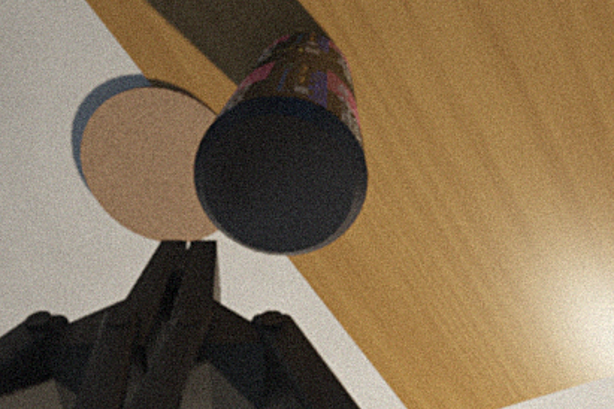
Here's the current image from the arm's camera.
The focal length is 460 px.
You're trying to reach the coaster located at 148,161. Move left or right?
Should be left.

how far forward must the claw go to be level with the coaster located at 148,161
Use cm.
16.4 centimetres.

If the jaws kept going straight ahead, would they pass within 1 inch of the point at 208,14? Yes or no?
no

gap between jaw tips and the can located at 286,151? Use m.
About 0.042 metres.

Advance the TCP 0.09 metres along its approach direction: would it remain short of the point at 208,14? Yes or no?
yes

